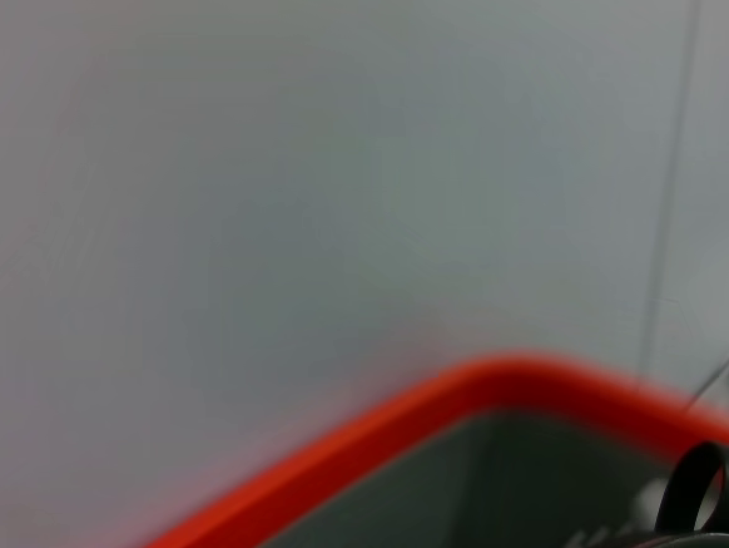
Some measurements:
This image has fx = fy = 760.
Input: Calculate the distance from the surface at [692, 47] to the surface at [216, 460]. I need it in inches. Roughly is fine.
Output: About 12 inches
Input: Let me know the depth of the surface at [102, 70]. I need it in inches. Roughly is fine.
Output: About 7 inches
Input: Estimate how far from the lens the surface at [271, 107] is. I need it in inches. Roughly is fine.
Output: About 9 inches
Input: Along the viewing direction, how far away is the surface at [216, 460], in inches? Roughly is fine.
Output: About 10 inches
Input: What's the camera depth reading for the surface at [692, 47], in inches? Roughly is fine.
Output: About 15 inches
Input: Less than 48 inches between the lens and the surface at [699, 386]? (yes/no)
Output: Yes
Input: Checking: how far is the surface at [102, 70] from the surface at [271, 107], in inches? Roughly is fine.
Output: About 2 inches
